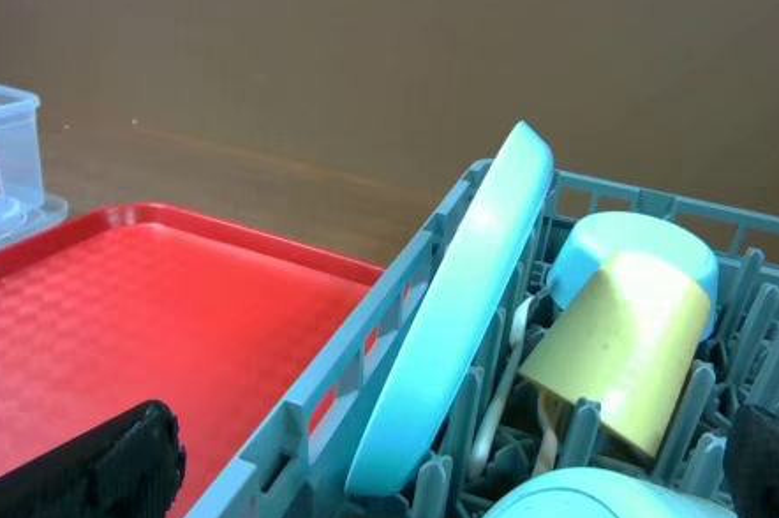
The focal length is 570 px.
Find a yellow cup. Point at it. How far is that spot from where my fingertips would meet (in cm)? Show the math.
Where the fingertips would meet: pixel (449, 430), depth ≈ 9.5 cm
Yellow cup: pixel (610, 356), depth ≈ 26.0 cm
Forward = object depth - fingertip depth = 26.0 - 9.5 = 16.5 cm
Right of the fingertips ≈ 7.3 cm
Down from the fingertips ≈ 2.7 cm
Distance = sqrt(forward^2 + right^2 + down^2) = sqrt(16.5^2 + 7.3^2 + 2.7^2) = 18.2 cm
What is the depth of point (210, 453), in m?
0.30
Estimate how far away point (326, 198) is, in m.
0.61
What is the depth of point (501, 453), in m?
0.29
